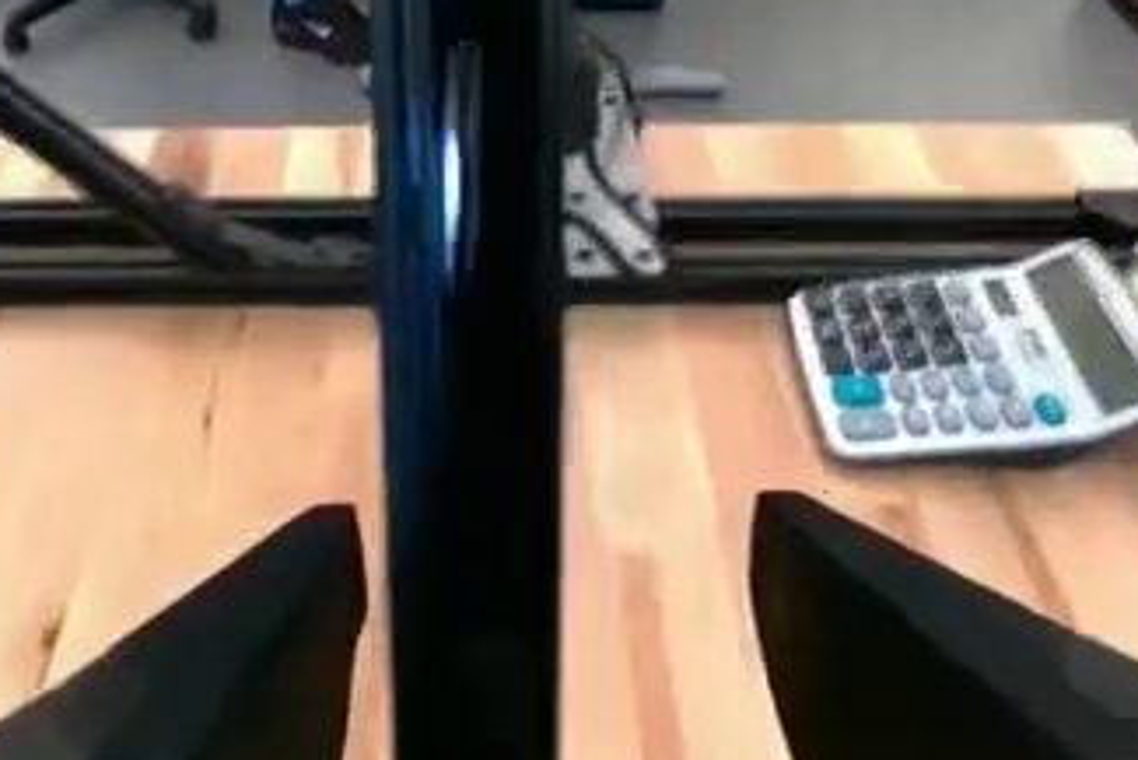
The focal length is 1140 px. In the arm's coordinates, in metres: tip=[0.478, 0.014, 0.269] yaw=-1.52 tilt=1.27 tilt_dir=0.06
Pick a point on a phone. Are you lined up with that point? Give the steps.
Phone: at (467, 264)
Spot straight below the gripper: (561, 564)
Gap right in the picture: about -0.008 m
Gap up in the picture: about -0.007 m (as if seen from straight overhead; perspective puts the point's pixel above the landing spot)
Picture right, in the arm's axes = (cos(yaw), sin(yaw)) = (cos(-1.52), sin(-1.52)) = (0.051, -0.999)
Picture up, in the arm's axes = (-sin(yaw), cos(yaw)) = (0.999, 0.051)
Move = gap right * picture right + gap up * picture up = -0.008 * (0.051, -0.999) + (-0.007) * (0.999, 0.051) = (-0.007, 0.008) m
Goal = tip + move = (0.478, 0.014) + (-0.007, 0.008) = (0.471, 0.022) m
Length of the move = sqrt((-0.007)^2 + 0.008^2) = 0.011 m
Lined up (within 0.02 m)? 0.011 < 0.02, so yes
